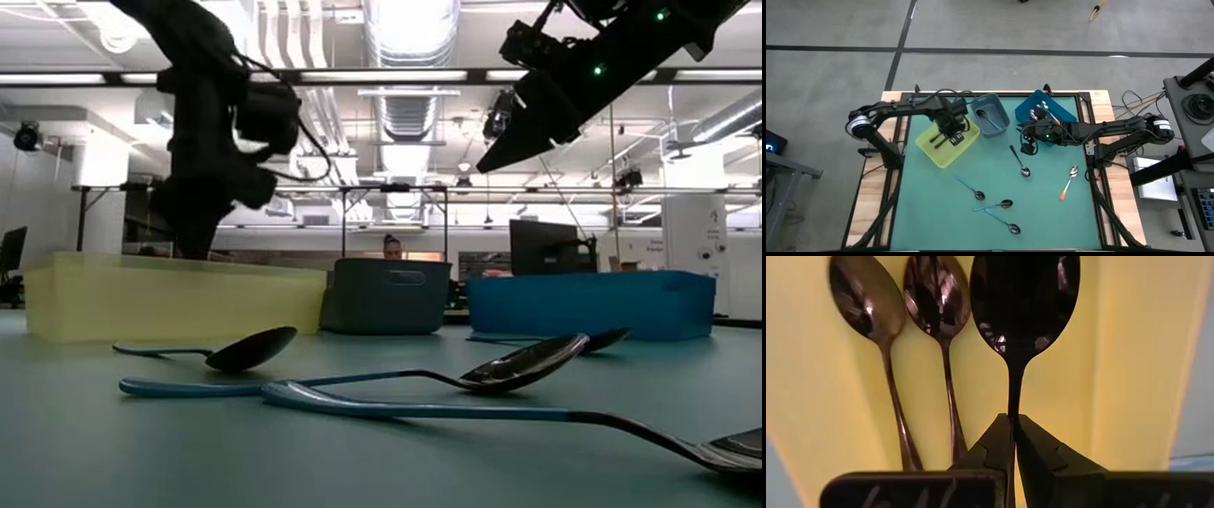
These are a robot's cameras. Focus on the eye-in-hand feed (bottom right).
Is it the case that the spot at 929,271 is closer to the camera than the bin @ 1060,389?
yes
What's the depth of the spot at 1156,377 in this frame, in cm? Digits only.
17.5
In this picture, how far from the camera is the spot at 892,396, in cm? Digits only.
15.3
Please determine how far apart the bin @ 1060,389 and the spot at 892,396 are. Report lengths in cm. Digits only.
11.9
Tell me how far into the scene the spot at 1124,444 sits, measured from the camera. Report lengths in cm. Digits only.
19.5
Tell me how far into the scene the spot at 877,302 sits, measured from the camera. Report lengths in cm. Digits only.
12.2
